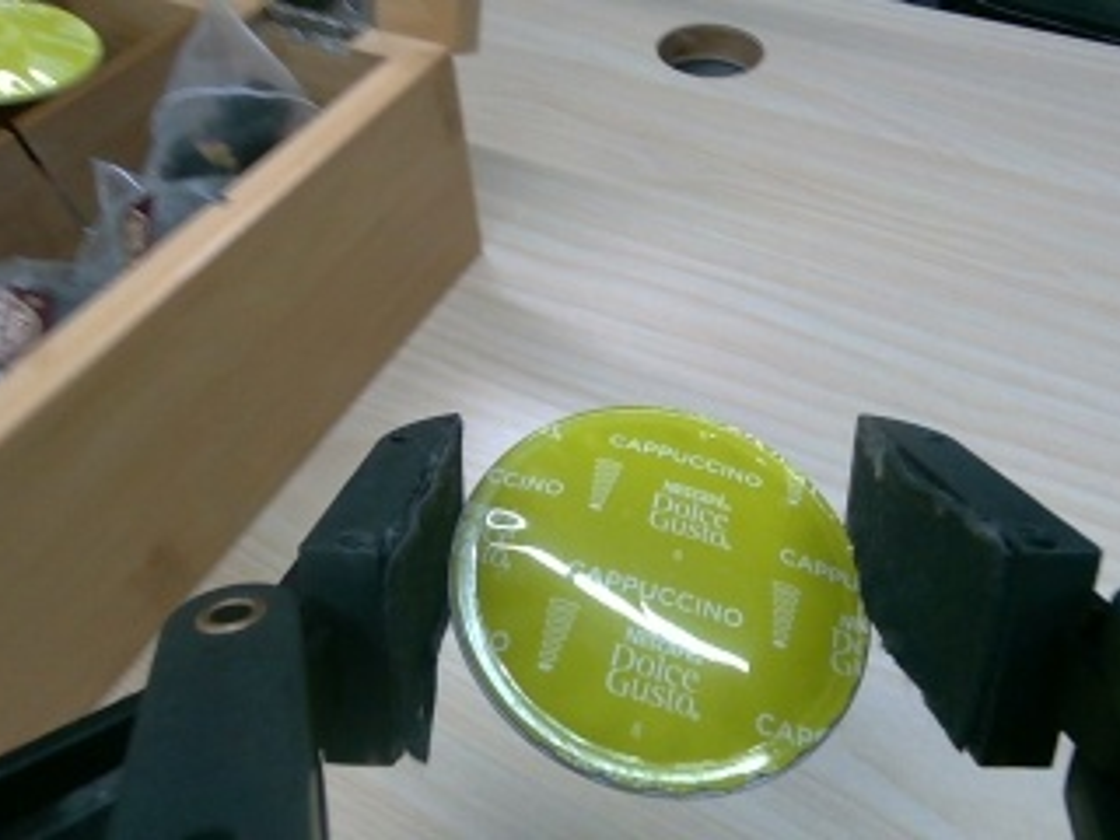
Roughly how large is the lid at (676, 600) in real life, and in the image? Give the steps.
True span ≈ 5.1 cm
Edges: (453, 600), (859, 600)
Apparent span = 859 - 453 = 406 px
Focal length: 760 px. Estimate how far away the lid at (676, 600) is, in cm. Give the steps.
Distance from the camera = focal length × true span / apparent span = 760 × 5.1 / 406 = 9.5 cm
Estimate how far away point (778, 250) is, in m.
0.270
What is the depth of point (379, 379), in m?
0.236
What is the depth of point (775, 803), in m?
0.164
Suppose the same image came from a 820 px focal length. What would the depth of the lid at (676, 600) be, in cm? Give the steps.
Distance from the camera = focal length × true span / apparent span = 820 × 5.1 / 406 = 10.3 cm
